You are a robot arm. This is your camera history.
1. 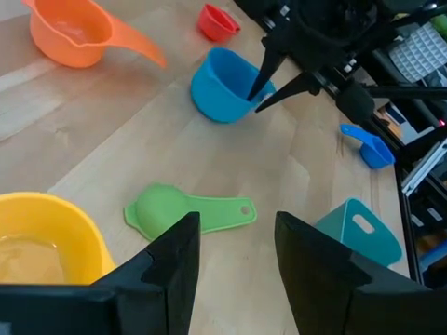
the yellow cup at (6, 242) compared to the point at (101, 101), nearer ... the yellow cup at (6, 242)
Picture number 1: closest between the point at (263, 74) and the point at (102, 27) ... the point at (102, 27)
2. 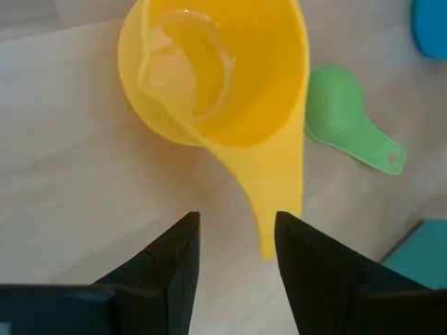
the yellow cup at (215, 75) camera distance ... 16.1 cm
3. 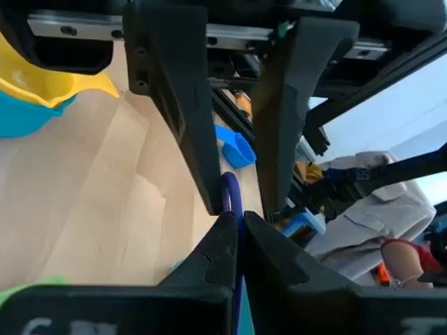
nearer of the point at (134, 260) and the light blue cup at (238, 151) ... the point at (134, 260)
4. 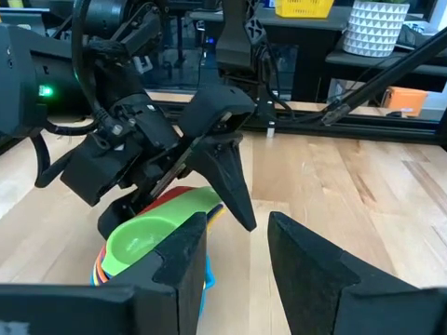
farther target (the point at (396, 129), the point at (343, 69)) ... the point at (343, 69)
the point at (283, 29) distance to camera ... 83.5 cm
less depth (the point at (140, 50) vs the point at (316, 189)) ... the point at (140, 50)
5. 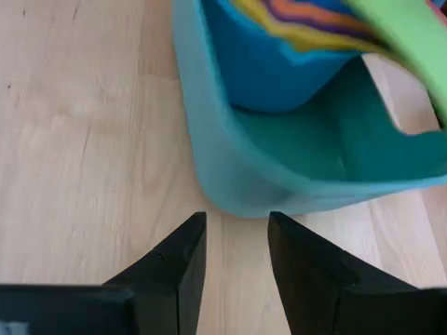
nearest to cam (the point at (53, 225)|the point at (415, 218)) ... the point at (53, 225)
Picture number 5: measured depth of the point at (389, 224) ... 19.6 cm
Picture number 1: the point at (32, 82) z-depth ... 26.3 cm
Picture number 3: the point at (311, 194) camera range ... 83.6 cm
